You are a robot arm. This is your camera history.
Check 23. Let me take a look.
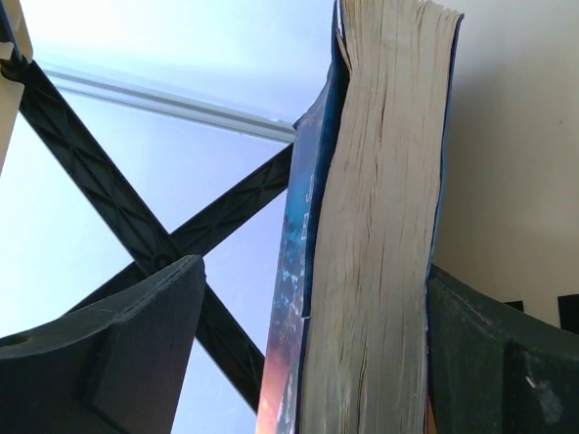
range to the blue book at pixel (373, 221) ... 12 cm
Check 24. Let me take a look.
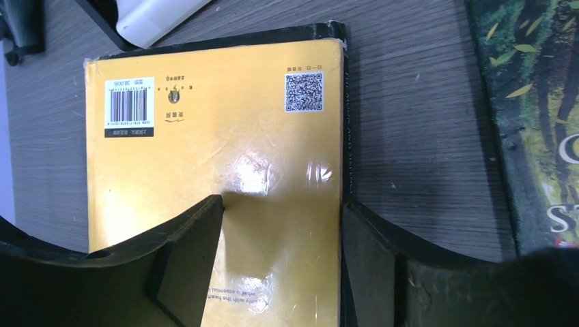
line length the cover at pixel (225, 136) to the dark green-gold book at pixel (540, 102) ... 13 cm
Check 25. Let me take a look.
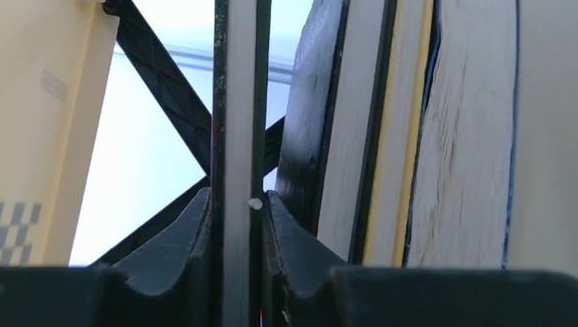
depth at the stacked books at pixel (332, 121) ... 14 cm
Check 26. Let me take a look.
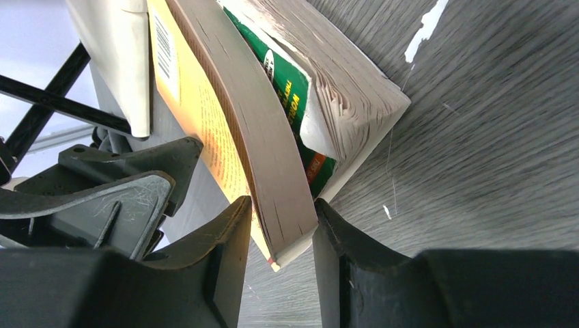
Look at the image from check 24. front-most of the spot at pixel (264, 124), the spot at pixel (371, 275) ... The spot at pixel (371, 275)
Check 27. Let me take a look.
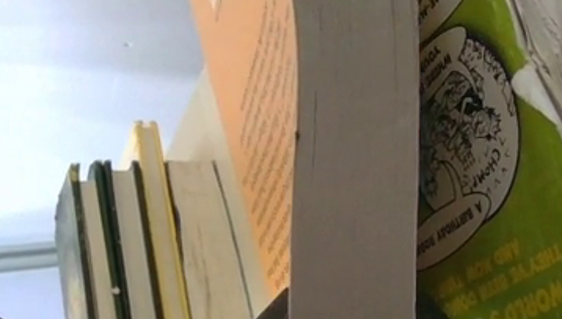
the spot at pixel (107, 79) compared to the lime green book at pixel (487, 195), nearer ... The lime green book at pixel (487, 195)
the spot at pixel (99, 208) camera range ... 36 cm
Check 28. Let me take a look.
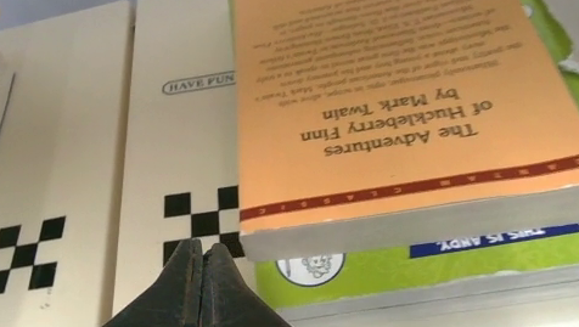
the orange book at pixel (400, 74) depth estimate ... 19 cm
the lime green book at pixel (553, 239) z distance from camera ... 17 cm
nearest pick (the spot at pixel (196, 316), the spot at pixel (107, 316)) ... The spot at pixel (196, 316)
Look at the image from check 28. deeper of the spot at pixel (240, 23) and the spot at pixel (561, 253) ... The spot at pixel (240, 23)
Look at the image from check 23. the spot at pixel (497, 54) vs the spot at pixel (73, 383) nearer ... The spot at pixel (73, 383)
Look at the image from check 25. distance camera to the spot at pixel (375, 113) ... 14 cm
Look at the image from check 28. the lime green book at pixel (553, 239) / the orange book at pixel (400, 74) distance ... 7 cm
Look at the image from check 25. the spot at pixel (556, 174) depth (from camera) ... 13 cm
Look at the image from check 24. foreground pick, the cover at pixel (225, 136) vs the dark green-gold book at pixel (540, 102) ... The dark green-gold book
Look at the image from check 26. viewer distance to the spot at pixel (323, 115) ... 11 cm
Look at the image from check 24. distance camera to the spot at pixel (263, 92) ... 14 cm
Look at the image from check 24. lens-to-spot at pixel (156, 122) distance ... 16 cm
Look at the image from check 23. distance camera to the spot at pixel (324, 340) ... 12 cm
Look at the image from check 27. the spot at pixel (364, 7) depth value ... 12 cm
